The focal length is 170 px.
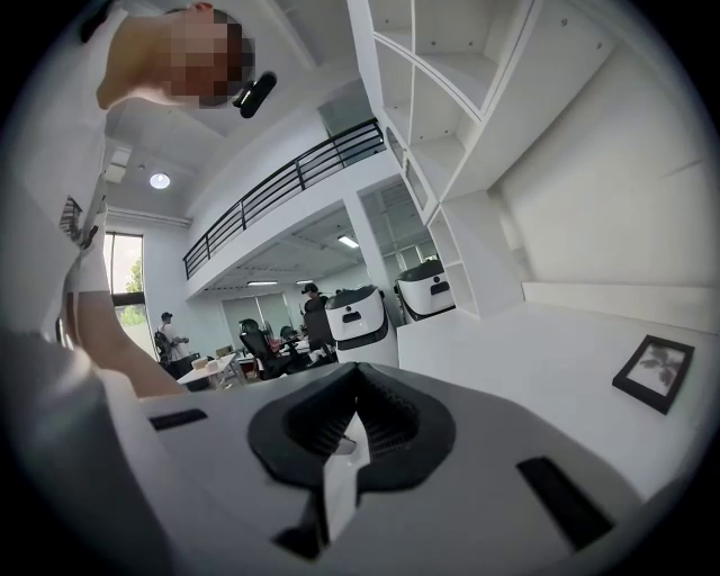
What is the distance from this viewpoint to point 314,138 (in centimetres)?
257.9

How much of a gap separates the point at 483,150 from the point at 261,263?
182.35 inches

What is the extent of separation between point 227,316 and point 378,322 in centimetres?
544.5

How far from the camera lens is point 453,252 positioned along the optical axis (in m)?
0.839

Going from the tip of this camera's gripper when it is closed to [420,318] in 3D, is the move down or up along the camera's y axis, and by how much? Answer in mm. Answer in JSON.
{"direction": "down", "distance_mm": 255}

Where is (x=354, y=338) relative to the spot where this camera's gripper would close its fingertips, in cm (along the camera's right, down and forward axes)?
(-3.6, 43.8, 132.5)

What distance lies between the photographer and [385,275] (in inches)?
82.87

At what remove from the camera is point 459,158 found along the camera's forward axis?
1.932 feet

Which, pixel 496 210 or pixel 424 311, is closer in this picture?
pixel 496 210

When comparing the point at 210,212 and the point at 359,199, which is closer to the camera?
the point at 359,199

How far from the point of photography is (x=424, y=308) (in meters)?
1.314

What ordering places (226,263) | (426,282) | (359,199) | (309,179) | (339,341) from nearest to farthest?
1. (426,282)
2. (339,341)
3. (359,199)
4. (309,179)
5. (226,263)

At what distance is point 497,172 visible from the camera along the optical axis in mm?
435

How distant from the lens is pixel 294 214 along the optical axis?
243.6 centimetres

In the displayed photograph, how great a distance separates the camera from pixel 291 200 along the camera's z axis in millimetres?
2431

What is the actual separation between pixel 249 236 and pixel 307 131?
2352 mm

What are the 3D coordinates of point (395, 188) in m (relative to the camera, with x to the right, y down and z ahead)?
(0.594, -1.558, 2.596)

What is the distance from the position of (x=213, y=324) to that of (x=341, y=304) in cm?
513.0

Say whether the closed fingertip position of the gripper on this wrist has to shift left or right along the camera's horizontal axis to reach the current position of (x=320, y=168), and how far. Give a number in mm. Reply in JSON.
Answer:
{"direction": "left", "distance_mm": 656}

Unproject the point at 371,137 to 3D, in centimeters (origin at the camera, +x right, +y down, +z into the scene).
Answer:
(18.8, -226.4, 219.7)

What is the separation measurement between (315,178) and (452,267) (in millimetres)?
2650

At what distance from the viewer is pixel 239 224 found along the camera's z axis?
300.7 cm

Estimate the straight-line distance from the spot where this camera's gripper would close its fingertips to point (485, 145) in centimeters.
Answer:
52.6

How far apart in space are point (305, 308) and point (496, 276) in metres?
2.095

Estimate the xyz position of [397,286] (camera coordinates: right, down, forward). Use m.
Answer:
(0.372, 0.045, 1.640)

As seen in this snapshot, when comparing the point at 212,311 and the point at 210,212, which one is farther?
the point at 212,311

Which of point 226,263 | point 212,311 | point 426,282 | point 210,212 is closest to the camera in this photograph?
point 426,282
